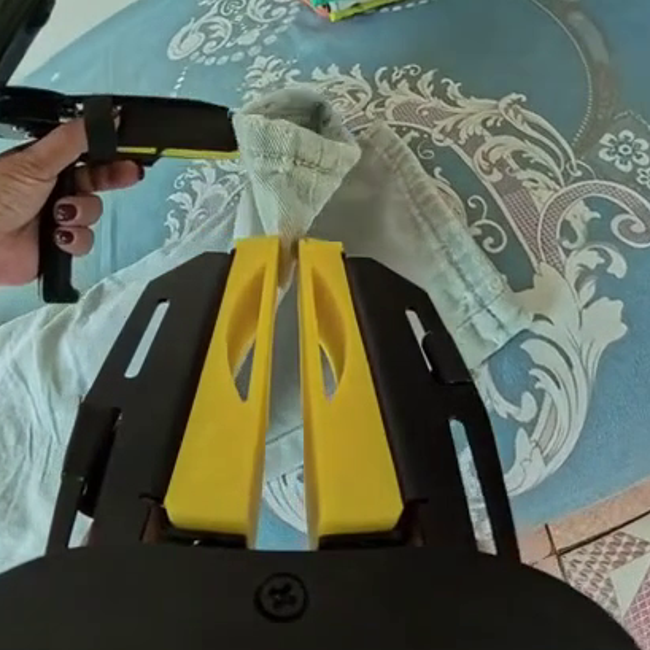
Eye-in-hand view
Estimate, in the real 3D scene, the distance from the spot at (420, 593) to the spot at (480, 372). Use cm. No need to be exact. About 27 cm.
Is it the case that the spot at (412, 172) lies farther from the camera than the spot at (552, 557)? Yes or no? No.
Guess how far the spot at (574, 391) is from the lens. Use cm. No need to be exact. About 28 cm.
Of the spot at (552, 5) and the spot at (420, 593), which one is farther from the camera? The spot at (552, 5).
Estimate the camera's range to the spot at (544, 506). Use cm. No need to be exact. About 28 cm.
Estimate the distance from the camera to the spot at (480, 372). Use cm. No need to be exact. About 30 cm.
Could you work out the distance between the spot at (574, 391) and the spot at (544, 506)? Use cm. No need to be exact. About 8 cm.
